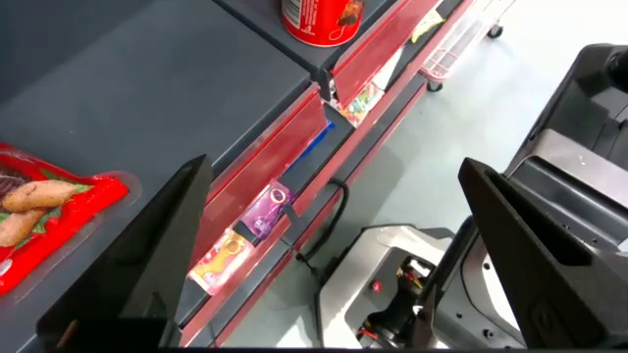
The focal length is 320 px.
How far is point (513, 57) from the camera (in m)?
1.588
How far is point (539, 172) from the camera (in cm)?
41.3
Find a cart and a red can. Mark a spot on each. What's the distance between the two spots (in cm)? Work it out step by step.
Cart: at (478, 25), depth ≈ 145.4 cm
Red can: at (321, 21), depth ≈ 24.0 cm
Difference in the image plane ≈ 95.2 cm
Depth difference = 145.4 − 24.0 = 121.4 cm
Straight-line distance = √(difference in the image plane² + depth difference²) = √(95.2² + 121.4²) = 154.3 cm
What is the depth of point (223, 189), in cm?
21.6
